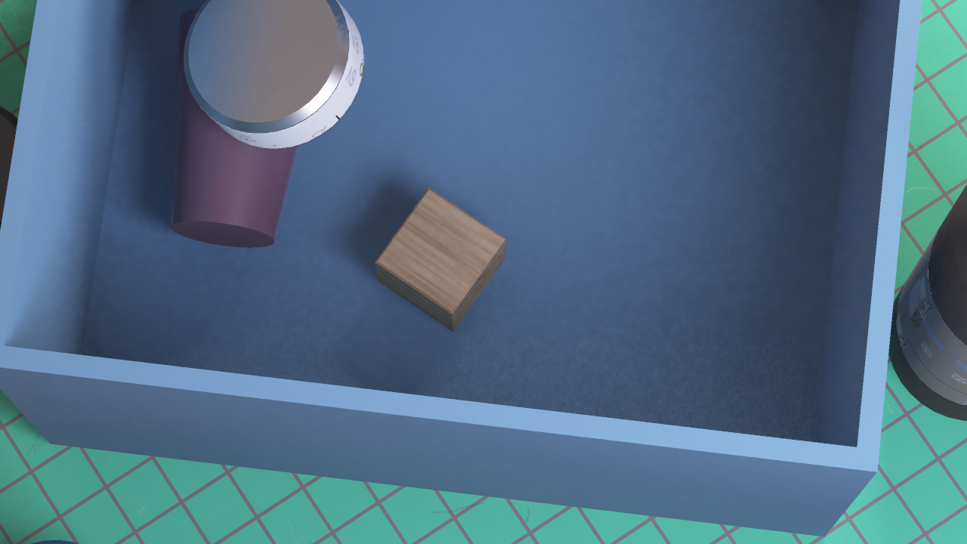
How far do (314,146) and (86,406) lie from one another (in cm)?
23.3

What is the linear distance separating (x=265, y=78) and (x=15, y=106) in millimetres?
186

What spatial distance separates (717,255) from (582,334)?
3.21 inches

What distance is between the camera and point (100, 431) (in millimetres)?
1500

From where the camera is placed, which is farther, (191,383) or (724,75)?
(724,75)

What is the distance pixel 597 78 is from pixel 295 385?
1.082 feet

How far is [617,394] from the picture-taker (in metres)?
1.565

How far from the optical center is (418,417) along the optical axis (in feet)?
4.405

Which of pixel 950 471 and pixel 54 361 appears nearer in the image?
pixel 54 361

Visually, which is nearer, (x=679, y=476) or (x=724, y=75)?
(x=679, y=476)

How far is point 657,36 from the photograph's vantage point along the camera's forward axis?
1.606m

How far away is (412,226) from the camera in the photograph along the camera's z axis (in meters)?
1.535

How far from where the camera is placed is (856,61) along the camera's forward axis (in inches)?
62.15

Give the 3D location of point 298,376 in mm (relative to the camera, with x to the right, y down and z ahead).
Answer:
(-96, 54, 1567)

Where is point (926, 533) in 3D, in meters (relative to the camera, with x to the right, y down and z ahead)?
(0.226, 0.133, 1.552)

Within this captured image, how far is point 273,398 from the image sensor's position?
4.411 ft

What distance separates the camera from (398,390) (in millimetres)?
1565
